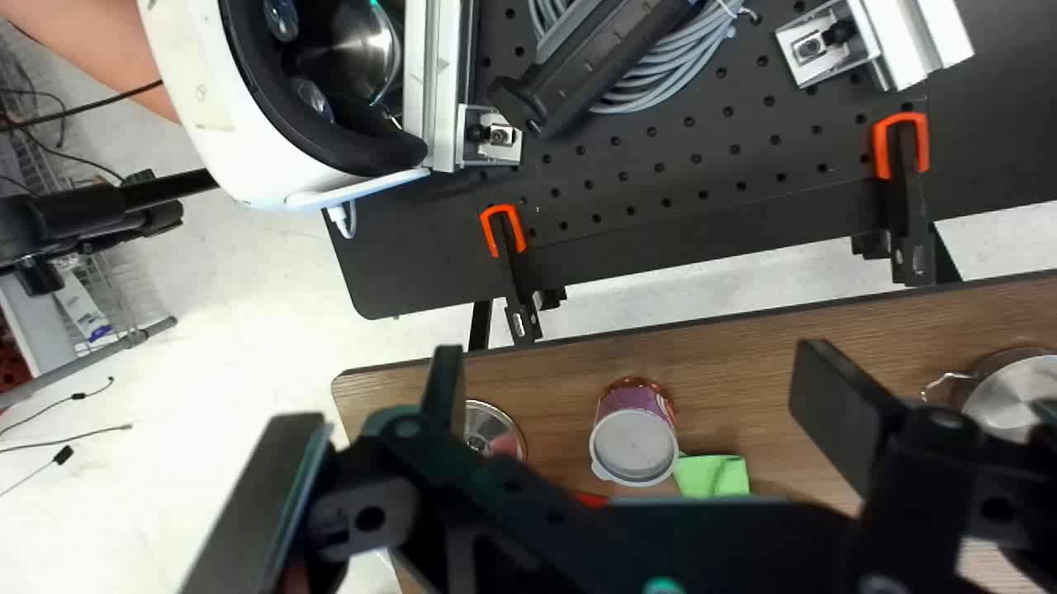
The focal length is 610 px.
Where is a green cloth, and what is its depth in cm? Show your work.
Pixel: (710, 475)
Edges: (675, 479), (747, 473)
Size in the image = √((747 - 675)² + (479 - 473)²) = 72 px
Physical size ≈ 5.9 cm
Depth = focal length × physical size / size in the image = 610 × 5.9 / 72 = 50.0 cm
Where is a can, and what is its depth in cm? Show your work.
Pixel: (632, 444)
Edges: (633, 377), (633, 486)
Size in the image = 486 - 377 = 109 px
Physical size ≈ 8.4 cm
Depth = focal length × physical size / size in the image = 610 × 8.4 / 109 = 47.0 cm
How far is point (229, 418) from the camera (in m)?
1.594
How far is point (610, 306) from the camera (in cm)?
126.4
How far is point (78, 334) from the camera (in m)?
1.456
